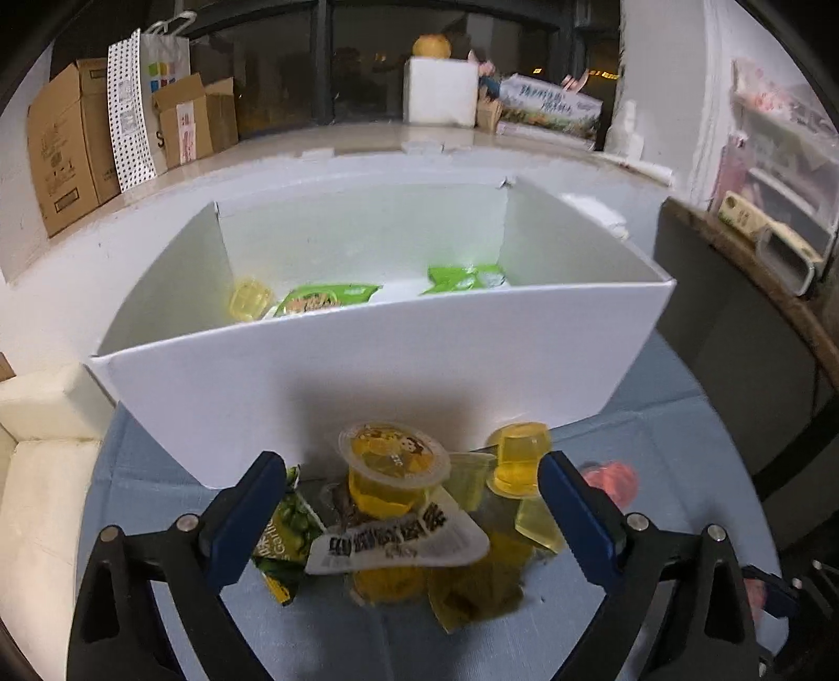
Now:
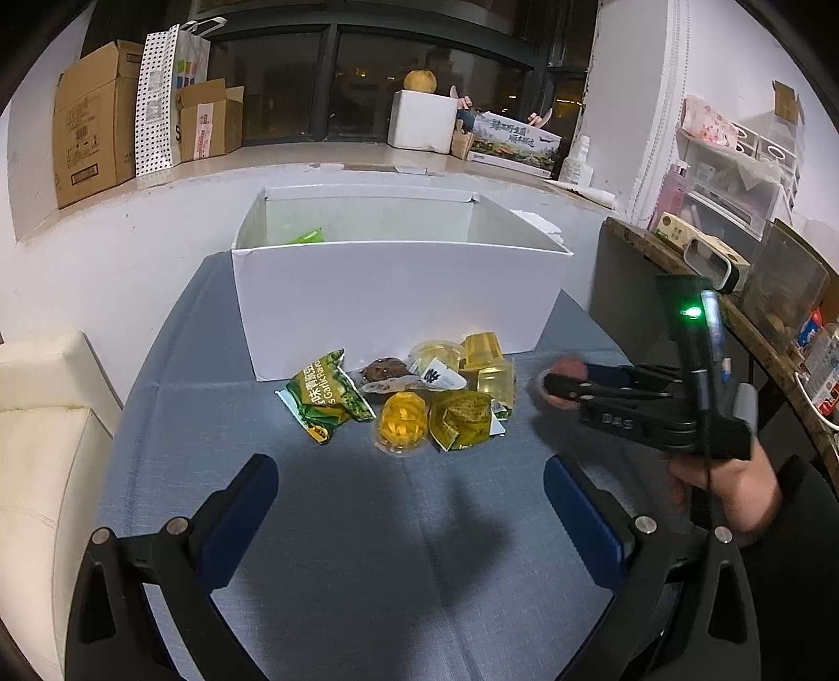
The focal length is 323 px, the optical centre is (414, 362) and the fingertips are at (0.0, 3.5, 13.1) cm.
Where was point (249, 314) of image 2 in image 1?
[155, 427]
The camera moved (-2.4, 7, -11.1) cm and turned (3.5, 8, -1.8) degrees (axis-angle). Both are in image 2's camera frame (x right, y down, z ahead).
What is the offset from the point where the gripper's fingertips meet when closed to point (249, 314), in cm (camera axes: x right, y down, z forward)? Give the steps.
Match in image 1: (155, 427)
Lens distortion: too large to triangulate
Depth by eye ~ 20.8 cm
Right of the camera ~ -11.7 cm
Down from the camera ~ -3.4 cm
From the fingertips = (right, down, depth) - fingertips = (-11.7, -3.4, 20.8) - (0.0, 3.5, 13.1) = (-11.7, -6.9, 7.7) cm
Would closing now pinch that exact spot? no
